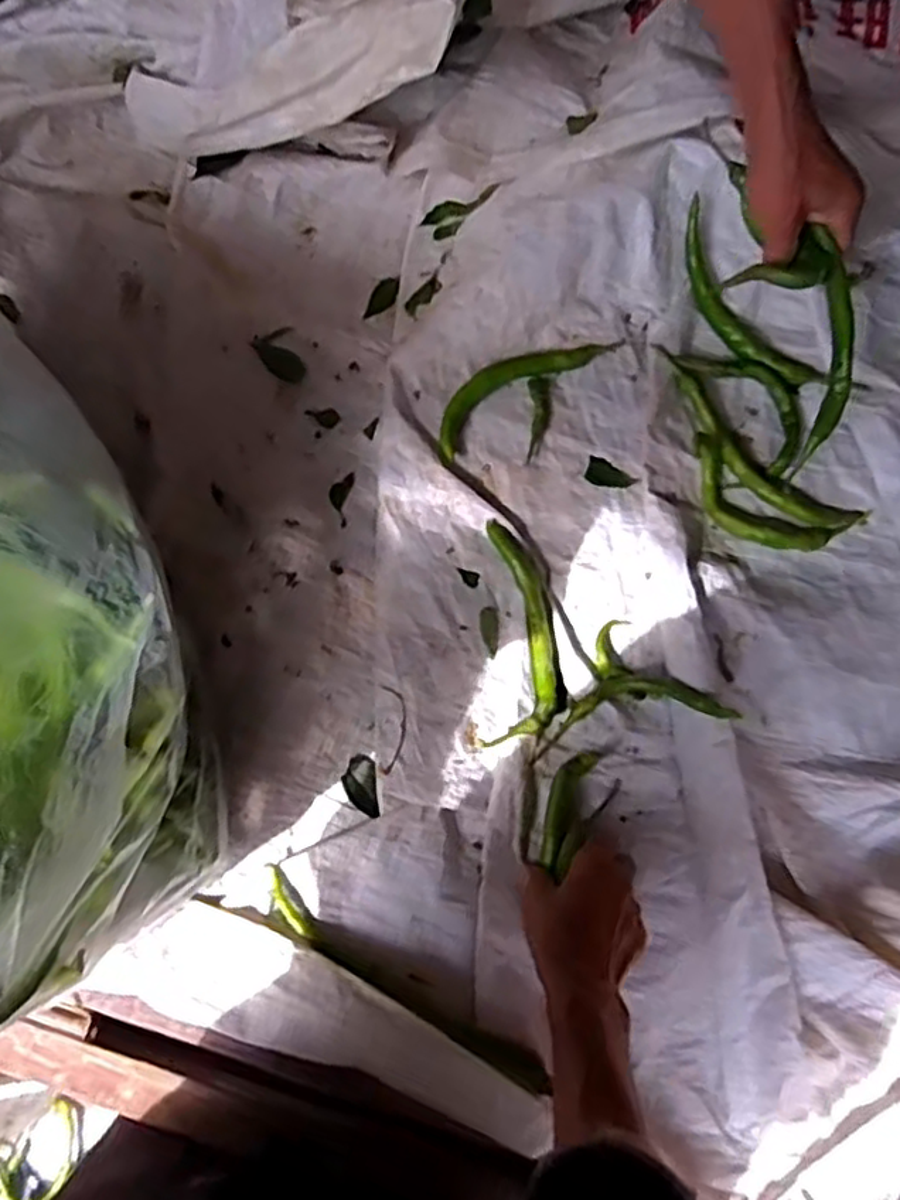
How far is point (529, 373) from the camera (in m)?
0.721
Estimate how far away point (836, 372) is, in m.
0.655
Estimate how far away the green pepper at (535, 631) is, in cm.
68.1
